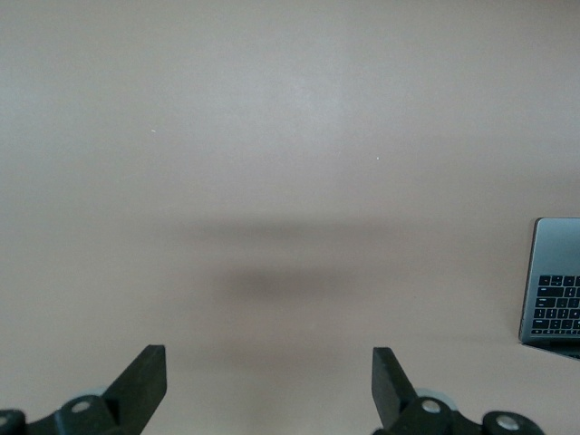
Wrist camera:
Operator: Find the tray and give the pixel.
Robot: tray not visible
Operator: I'd like the distance from the camera to the laptop.
Robot: 55.2cm
